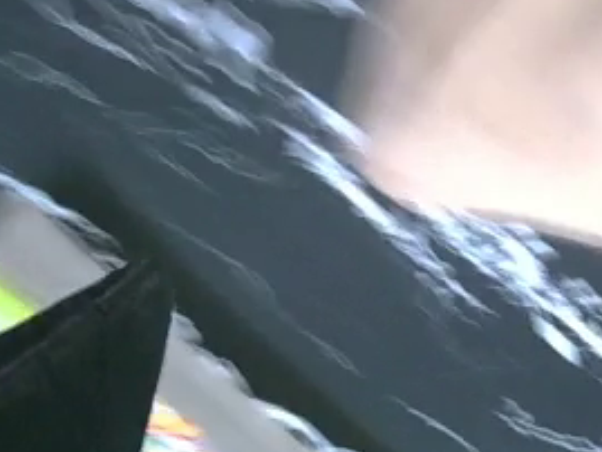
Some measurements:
Relative to the camera, point (59, 354) sits at a depth of 0.105 m.
From the viewpoint of this photo, point (330, 166) is 0.279 m away.
From where the picture was taken, point (245, 106) is about 0.276 m away.
In camera coordinates, point (287, 325) has a depth of 0.330 m.
Checking point (52, 135) against point (412, 5), the one with less depth is point (412, 5).
The distance between the lens and point (585, 233) is 0.260 m.
The real-world distance between point (330, 166) and point (287, 325) is approximately 0.077 m.
